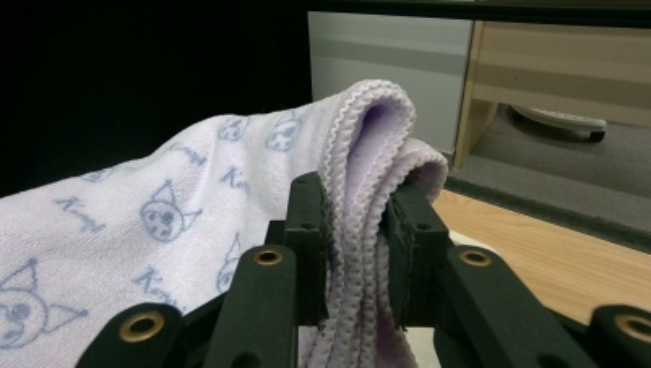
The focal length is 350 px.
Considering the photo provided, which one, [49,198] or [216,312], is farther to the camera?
[49,198]

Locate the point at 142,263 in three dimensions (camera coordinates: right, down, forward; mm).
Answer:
(-70, 31, 134)

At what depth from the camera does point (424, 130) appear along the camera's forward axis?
1471 mm

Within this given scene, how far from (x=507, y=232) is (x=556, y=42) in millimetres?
989

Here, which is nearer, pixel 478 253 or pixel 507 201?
pixel 478 253

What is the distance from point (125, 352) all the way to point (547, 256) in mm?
422

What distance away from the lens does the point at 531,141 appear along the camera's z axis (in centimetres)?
161.0

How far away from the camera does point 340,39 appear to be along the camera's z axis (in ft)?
4.710

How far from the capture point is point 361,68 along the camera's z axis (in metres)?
1.464

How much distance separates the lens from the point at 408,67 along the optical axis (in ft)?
4.450

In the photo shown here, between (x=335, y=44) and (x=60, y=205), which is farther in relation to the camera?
(x=335, y=44)

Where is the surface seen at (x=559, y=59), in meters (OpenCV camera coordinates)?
(0.739, -0.395, 1.115)

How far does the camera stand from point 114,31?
0.861m

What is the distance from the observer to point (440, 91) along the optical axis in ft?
4.408

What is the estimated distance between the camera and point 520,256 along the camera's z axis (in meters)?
0.378

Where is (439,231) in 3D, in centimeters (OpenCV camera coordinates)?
(2.4, 1.0, 7.5)

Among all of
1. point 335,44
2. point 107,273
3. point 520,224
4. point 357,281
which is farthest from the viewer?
point 335,44

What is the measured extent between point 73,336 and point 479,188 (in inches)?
56.71

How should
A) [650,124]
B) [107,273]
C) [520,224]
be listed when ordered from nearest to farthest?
[107,273] → [520,224] → [650,124]

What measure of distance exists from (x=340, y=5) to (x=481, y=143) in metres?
0.936

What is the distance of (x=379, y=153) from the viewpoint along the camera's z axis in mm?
95

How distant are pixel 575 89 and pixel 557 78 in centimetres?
6.5

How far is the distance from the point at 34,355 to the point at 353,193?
0.100 meters
